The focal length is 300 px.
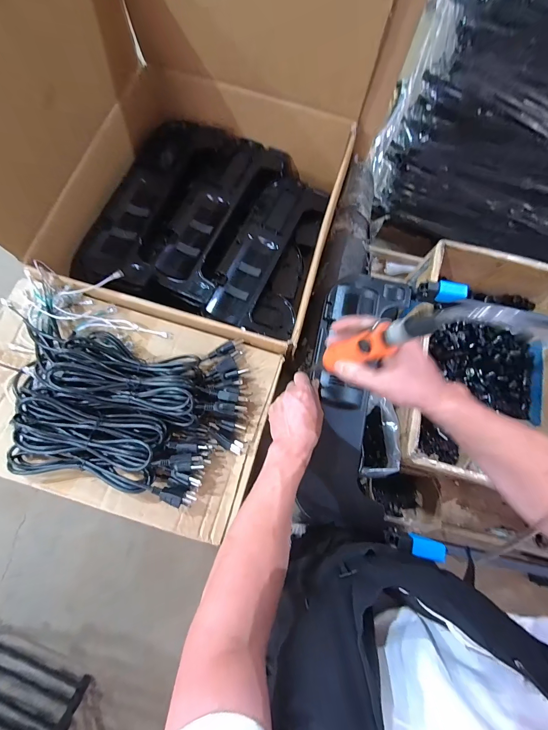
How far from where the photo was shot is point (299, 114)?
710 millimetres

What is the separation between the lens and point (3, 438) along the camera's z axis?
518 millimetres

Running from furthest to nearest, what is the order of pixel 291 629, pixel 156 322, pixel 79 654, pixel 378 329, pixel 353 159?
1. pixel 79 654
2. pixel 353 159
3. pixel 156 322
4. pixel 291 629
5. pixel 378 329

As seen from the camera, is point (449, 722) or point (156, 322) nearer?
point (449, 722)

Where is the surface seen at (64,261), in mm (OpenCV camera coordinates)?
(-458, -227, 652)

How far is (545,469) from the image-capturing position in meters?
0.323

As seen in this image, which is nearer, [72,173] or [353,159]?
[72,173]

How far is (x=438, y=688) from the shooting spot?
22.2 cm

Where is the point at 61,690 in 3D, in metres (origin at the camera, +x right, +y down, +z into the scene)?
(-0.846, 1.297, 1.188)

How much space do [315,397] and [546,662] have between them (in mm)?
353

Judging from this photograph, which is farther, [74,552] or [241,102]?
[74,552]

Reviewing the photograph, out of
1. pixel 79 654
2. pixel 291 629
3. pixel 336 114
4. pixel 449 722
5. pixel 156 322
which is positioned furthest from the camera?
pixel 79 654

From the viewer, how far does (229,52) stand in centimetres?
63.8

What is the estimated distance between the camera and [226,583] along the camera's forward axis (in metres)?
0.326

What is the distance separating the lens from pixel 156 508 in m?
0.500

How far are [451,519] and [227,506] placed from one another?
63.4cm

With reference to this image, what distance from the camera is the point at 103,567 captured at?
1.282 m

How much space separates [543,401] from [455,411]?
60.4cm

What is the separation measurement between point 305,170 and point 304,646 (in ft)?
3.273

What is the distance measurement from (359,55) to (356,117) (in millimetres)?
110

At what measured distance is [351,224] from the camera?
27.54 inches

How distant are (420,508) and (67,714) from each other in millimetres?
1535

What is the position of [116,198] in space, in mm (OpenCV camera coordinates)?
(-356, -376, 674)
